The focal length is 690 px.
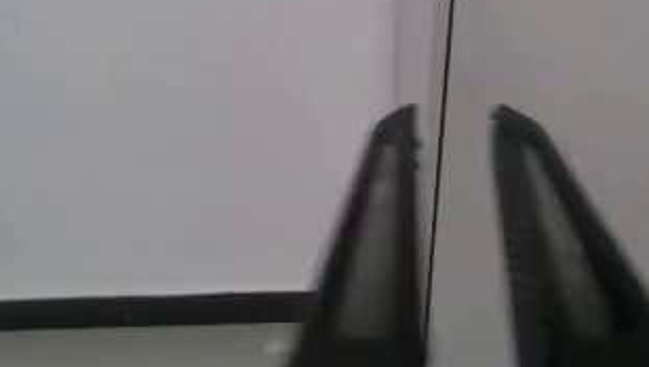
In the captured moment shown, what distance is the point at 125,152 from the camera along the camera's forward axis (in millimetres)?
894

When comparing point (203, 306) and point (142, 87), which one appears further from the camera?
point (203, 306)

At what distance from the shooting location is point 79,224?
983 millimetres

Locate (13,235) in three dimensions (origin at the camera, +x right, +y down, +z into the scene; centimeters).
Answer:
(-42.5, 7.0, 99.5)

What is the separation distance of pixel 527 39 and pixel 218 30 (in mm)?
427

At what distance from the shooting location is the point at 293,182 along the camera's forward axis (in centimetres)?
92.8

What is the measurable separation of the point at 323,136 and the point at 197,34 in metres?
0.199

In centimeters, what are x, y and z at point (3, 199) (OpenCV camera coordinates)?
(-41.8, 2.0, 94.7)

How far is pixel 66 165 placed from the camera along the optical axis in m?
0.908

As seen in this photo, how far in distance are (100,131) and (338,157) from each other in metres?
0.294

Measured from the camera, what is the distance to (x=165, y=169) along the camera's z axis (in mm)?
914

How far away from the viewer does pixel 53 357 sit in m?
1.096

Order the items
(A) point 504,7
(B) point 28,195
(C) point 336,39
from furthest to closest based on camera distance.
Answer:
(B) point 28,195
(C) point 336,39
(A) point 504,7

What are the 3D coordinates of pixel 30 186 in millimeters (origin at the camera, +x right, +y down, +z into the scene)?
(-378, 3, 933)

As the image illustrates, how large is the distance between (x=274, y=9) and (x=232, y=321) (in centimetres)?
55.5

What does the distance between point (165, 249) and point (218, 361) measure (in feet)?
0.656

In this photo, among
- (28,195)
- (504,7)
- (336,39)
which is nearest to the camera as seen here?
(504,7)

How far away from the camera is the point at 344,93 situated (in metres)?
0.829

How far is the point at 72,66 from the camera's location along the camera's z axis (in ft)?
2.655

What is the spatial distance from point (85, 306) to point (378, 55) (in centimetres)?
61.4

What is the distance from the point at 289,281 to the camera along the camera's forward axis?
1070 millimetres

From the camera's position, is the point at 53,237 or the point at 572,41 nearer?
the point at 572,41
